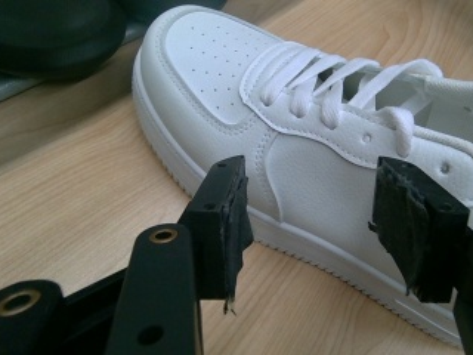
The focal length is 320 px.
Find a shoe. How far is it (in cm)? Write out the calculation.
Pixel: (241, 92)
Endpoints: (313, 263), (422, 60)
Apparent size = √((422 - 313)² + (263 - 60)²) = 230 px
Actual size ≈ 11.6 cm
Depth = focal length × actual size / apparent size = 320 × 11.6 / 230 = 16.1 cm
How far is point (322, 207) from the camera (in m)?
0.15
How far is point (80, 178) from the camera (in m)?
0.18
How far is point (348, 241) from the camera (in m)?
0.15
